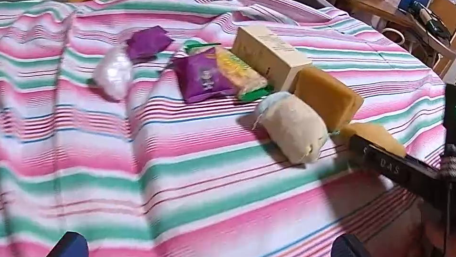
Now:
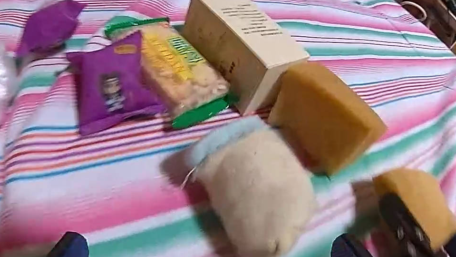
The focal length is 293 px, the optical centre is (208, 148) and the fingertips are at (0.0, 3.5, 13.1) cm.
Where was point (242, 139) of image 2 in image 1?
[286, 98]
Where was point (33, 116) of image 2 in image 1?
[154, 91]
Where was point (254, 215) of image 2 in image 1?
[298, 132]
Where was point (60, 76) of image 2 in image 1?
[164, 71]
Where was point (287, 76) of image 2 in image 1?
[301, 73]
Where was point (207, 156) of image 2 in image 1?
[267, 107]
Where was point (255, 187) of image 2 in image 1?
[297, 119]
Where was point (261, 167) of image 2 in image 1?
[297, 110]
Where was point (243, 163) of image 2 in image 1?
[288, 108]
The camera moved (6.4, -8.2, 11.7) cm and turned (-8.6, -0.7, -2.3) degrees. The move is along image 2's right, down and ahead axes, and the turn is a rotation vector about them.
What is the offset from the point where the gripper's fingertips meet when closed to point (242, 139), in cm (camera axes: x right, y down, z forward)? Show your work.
Same point in image 1: (286, 98)
Lens distortion: small
Corrected for the turn = (286, 98) rotated by (8.6, 0.7, 2.3) degrees = (296, 54)
Parallax in y = 54 - 139 = -85 px
Pixels from centre = 54 - 148 = -94 px
Depth = (focal length × move down - pixels from centre × move ahead) / parallax = (293 × (-8.2) - (-94) × 11.7) / (-85) = (-2402.6 - (-1099.8)) / (-85) = -1302.8 / (-85) = 15.3 cm
Right of the camera = (x - centre x) × depth / focal length = (242 - 208) × 15.3 / 293 = 1.8 cm
Down from the camera = (y - centre y) × depth / focal length = (139 - 148) × 15.3 / 293 = -0.5 cm
Offset = (right, down, depth) - fingertips = (1.8, -0.5, 15.3) - (0.0, 3.5, 13.1) = (1.8, -4.0, 2.2) cm
Between the fingers? no
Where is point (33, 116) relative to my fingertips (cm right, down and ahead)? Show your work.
Same point in image 1: (154, 91)
Lens distortion: too large to triangulate
Depth ≈ 16.3 cm
Right of the camera ≈ -11.2 cm
Down from the camera ≈ -2.0 cm
Offset = (right, down, depth) - fingertips = (-11.2, -2.0, 16.3) - (0.0, 3.5, 13.1) = (-11.2, -5.5, 3.2) cm
Between the fingers? no
